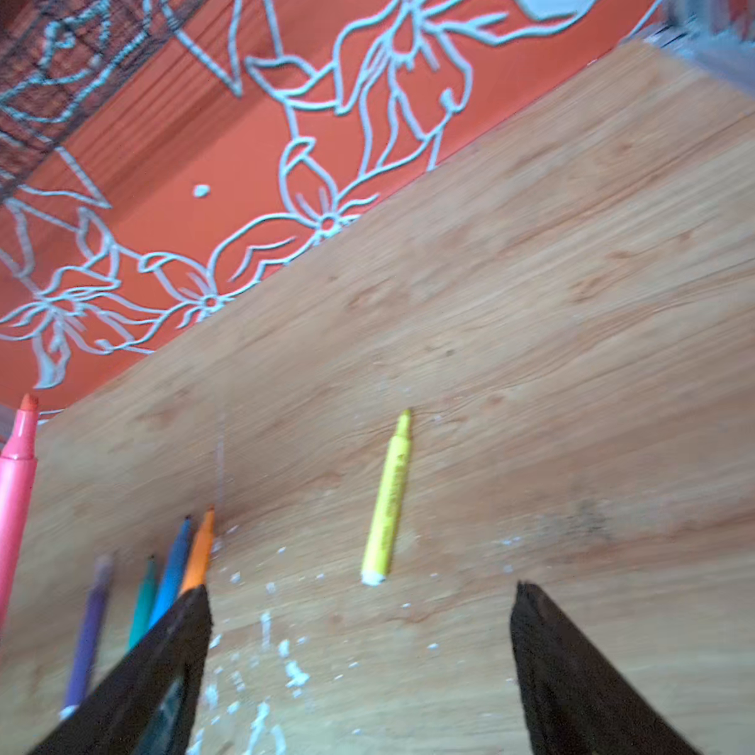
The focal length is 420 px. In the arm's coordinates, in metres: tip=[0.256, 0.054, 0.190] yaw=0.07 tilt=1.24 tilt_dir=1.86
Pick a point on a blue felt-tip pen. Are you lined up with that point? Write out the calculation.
Blue felt-tip pen: pixel (172, 568)
Spot straight below the gripper: (553, 686)
Offset right in the image ~ -0.310 m
Offset up in the image ~ 0.102 m
Image right, in the arm's axes = (cos(yaw), sin(yaw)) = (cos(0.07), sin(0.07)) = (0.998, 0.070)
Image up, in the arm's axes = (-sin(yaw), cos(yaw)) = (-0.070, 0.998)
Move = offset right * image right + offset up * image up = -0.310 * (0.998, 0.070) + 0.102 * (-0.070, 0.998) = (-0.317, 0.080) m
New position = tip + move = (0.256, 0.054) + (-0.317, 0.080) = (-0.061, 0.134) m
Distance to move = sqrt((-0.317)**2 + 0.080**2) = 0.327 m
Lined up (within 0.02 m)? 0.327 >= 0.02, so no
